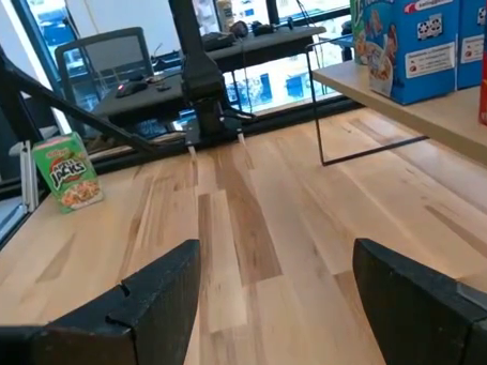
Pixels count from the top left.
**Question:** How wide do my fingers need to spread to hold the green box at (60, 154)?
**Answer:** Around 0.077 m.

**Question:** If you measured the green box at (60, 154) with a tape, what would you get along its longest side?
**Answer:** Around 0.127 m.

**Question:** So how far away from us is the black frame rail at (407, 140) in this picture?
**Answer:** Around 0.563 m.

